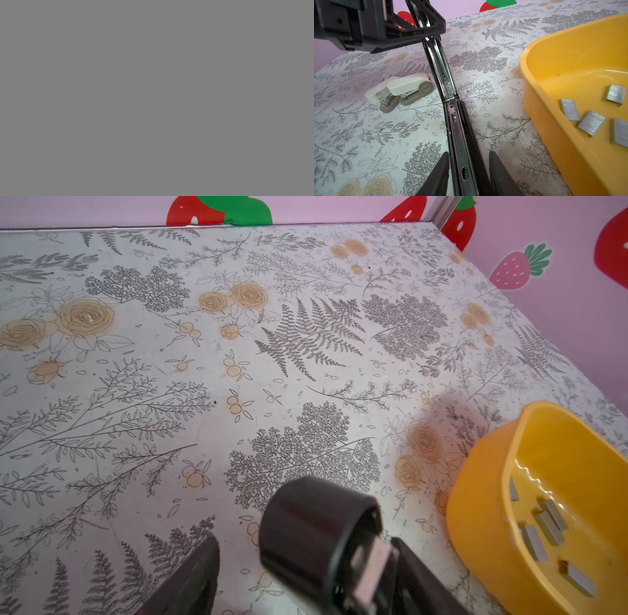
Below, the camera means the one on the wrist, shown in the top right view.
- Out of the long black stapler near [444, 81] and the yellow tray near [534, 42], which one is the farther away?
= long black stapler
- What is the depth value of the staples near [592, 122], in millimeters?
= 113
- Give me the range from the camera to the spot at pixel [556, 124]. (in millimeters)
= 68
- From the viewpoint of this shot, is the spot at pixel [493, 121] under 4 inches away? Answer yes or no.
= no
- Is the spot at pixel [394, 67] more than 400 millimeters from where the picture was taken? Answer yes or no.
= no
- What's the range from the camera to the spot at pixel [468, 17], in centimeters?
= 42.3
